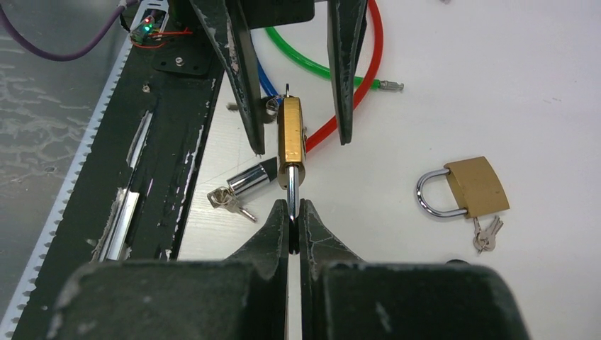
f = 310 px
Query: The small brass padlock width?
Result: Looks like 6.4 cm.
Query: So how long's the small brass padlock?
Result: Roughly 9.7 cm at its longest.
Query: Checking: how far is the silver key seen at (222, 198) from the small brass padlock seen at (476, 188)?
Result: The distance is about 28.0 cm.
